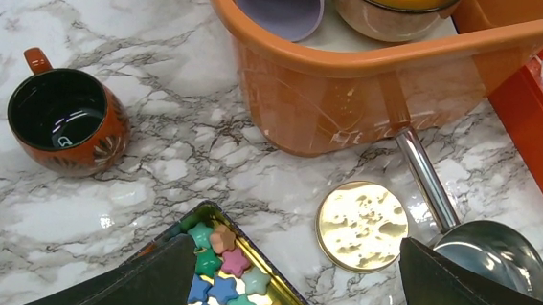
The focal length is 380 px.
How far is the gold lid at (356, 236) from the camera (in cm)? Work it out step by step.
Real size ≈ 8.3 cm
Endpoints: (343, 267), (379, 185)
Size in the image = √((379 − 343)² + (267 − 185)²) = 90 px
Depth = focal length × real size ÷ size in the image = 380 × 8.3 ÷ 90 = 35.0 cm
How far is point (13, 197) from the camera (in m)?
0.319
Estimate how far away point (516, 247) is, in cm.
31.6
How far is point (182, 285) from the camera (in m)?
0.142
